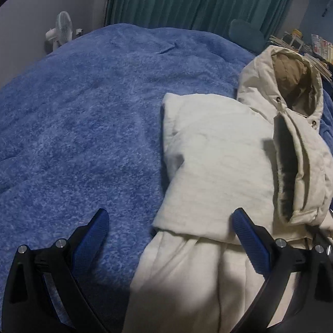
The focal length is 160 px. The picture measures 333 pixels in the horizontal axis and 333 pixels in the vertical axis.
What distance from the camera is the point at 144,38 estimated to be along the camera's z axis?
1.554 feet

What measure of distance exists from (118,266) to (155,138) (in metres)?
0.153

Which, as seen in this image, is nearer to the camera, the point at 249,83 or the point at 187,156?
the point at 187,156

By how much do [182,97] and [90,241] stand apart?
0.246 metres

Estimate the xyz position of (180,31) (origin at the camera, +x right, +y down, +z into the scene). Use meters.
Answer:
(0.056, -0.614, 0.522)

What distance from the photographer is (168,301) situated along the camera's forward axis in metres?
0.085

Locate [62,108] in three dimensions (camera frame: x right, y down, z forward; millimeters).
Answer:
(-164, -91, 196)

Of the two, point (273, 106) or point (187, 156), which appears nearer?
point (187, 156)

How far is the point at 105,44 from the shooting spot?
1.304 feet

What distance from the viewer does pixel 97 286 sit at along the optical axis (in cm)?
8.8

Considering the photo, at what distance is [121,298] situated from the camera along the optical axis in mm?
87

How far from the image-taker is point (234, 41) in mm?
841

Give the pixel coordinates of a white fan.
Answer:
(62, 28)

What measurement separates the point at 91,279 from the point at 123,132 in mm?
167

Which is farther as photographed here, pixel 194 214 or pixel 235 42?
pixel 235 42

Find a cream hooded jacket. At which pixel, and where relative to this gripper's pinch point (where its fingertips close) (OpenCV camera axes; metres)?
[211, 153], offset (0.039, -0.048, 0.017)

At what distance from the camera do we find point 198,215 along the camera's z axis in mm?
118

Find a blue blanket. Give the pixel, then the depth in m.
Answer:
(70, 115), 0.190 m

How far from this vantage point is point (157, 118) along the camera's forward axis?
225mm

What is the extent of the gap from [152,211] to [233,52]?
73.3 cm
